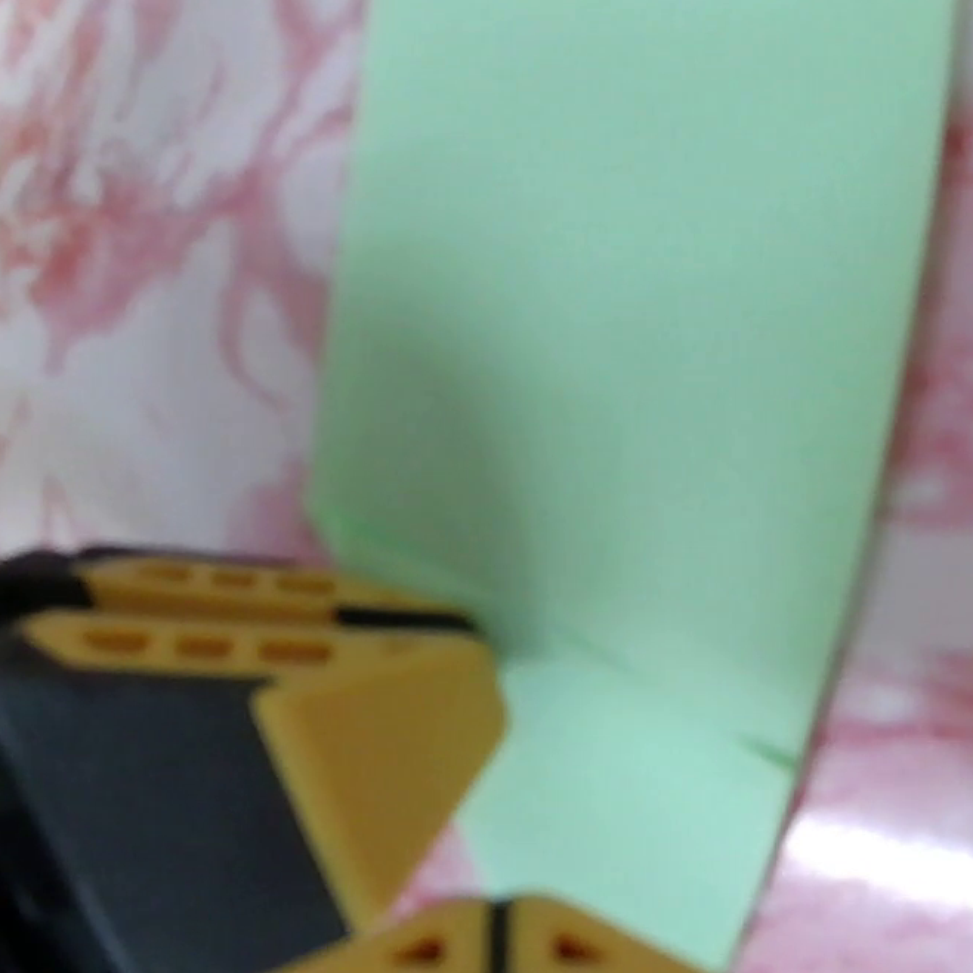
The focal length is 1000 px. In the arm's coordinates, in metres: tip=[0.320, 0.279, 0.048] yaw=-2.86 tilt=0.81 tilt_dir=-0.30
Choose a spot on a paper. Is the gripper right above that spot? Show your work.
Paper: at (639, 312)
Going straight down, the gripper lands at: (761, 812)
Gap right in the image ≈ -0.018 m
Gap up in the image ≈ 0.067 m
Image right, in the arm's axes = (cos(yaw), sin(yaw)) = (cos(-2.86), sin(-2.86)) = (-0.961, -0.278)
Image up, in the arm's axes = (-sin(yaw), cos(yaw)) = (0.278, -0.961)
Move = gap right × image right + gap up × image up = -0.018 × (-0.961, -0.278) + 0.067 × (0.278, -0.961) = (0.036, -0.059) m
Target = tip + move = (0.320, 0.279) + (0.036, -0.059) = (0.356, 0.220) m
Distance to move = √(0.036² + (-0.059)²) = 0.069 m
Lined up (within 0.02 m)? 0.069 ≥ 0.02, so no
